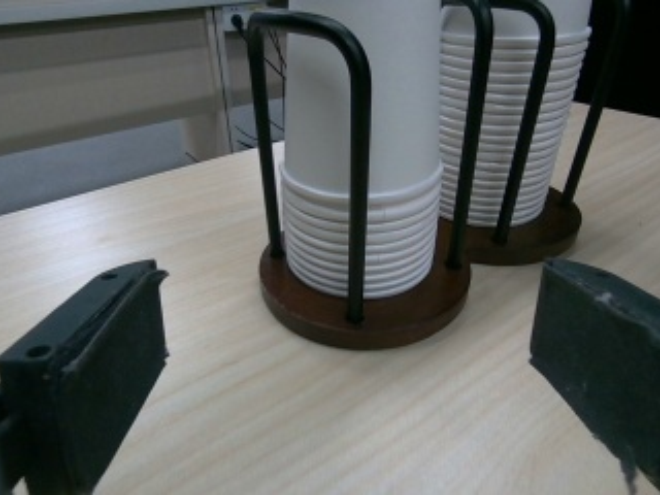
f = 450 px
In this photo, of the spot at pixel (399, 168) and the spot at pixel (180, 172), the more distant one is the spot at pixel (180, 172).
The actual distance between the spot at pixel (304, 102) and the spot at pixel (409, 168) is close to 0.05 m.
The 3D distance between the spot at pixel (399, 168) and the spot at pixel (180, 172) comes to 0.23 m.
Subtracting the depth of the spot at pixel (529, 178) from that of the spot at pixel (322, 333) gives -0.05 m.
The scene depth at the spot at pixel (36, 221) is 0.29 m.
